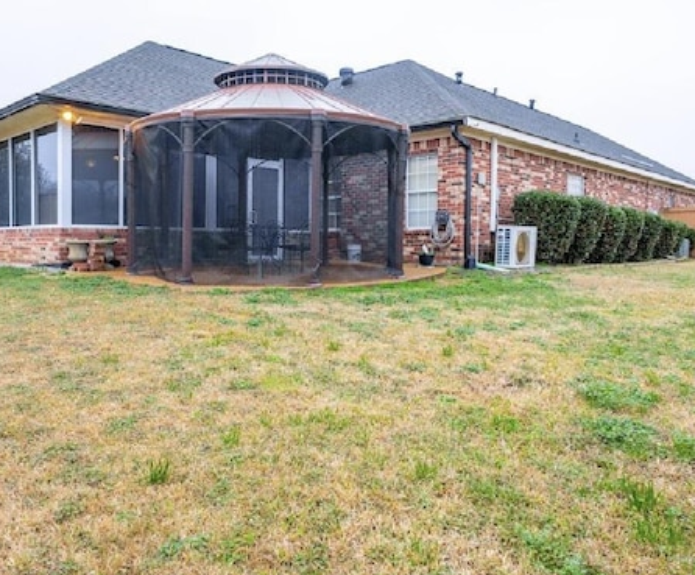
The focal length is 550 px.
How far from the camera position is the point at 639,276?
9709 mm

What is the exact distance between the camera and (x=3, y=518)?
6.49 ft

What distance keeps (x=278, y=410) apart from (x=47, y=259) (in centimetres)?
822

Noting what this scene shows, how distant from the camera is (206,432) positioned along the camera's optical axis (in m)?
2.73

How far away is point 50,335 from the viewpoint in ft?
15.2

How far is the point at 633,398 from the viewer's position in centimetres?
331

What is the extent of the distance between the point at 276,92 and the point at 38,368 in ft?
18.6

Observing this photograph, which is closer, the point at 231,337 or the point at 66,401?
the point at 66,401

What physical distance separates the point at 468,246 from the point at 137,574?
896 centimetres

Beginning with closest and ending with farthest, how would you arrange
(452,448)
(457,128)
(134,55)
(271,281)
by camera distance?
(452,448) < (271,281) < (457,128) < (134,55)

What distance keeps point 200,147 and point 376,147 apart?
3.19m

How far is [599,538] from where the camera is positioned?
1991 mm

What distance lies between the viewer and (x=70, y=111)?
894 centimetres

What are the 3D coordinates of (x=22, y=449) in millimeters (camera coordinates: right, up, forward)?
(-1508, -748, 2510)

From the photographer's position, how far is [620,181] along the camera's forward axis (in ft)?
52.8

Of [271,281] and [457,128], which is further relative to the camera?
[457,128]

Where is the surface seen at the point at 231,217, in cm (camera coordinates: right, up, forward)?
(-238, 145, 1103)

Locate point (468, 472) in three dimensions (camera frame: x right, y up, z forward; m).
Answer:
(0.51, -0.79, 2.41)

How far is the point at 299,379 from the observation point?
11.6 ft

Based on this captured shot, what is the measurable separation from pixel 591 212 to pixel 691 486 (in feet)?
34.1

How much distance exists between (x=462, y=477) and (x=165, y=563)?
1.22m

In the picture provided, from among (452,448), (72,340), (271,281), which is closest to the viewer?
(452,448)

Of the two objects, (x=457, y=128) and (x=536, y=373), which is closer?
(x=536, y=373)
